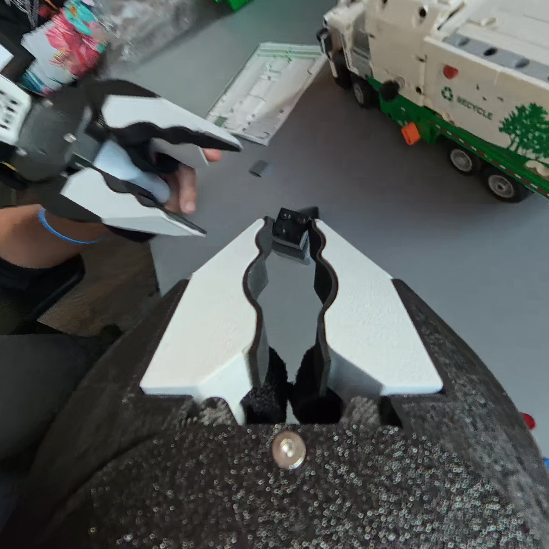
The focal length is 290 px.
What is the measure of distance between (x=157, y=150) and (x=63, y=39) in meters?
0.666

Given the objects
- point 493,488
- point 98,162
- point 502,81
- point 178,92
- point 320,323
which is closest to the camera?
point 493,488

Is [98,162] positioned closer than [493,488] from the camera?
No

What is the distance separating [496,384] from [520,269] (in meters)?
0.147

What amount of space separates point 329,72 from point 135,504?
359mm

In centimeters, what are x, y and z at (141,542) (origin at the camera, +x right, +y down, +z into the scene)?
(-1.8, 3.7, 4.5)

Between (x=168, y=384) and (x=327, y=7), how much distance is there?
17.80 inches

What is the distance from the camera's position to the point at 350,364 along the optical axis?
2.69 inches

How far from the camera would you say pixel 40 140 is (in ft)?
0.660

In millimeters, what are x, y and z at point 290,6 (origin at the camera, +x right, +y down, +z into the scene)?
(23, -367, 360)

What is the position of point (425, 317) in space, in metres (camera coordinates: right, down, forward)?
(0.043, 0.012, 0.079)

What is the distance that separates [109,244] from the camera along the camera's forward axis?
156.4 cm

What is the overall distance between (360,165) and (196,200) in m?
0.171

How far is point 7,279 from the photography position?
16.12 inches

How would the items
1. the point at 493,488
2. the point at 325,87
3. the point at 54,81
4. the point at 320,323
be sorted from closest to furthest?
the point at 493,488 → the point at 320,323 → the point at 325,87 → the point at 54,81

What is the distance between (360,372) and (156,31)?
0.617 metres

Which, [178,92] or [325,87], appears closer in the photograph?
[325,87]

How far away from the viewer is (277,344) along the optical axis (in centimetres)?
21.5

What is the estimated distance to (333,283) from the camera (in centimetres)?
9.3

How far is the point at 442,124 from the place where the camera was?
0.171 m

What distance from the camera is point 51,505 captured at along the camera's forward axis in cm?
5.2

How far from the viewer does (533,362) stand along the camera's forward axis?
15.0cm

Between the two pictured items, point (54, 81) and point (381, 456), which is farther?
point (54, 81)
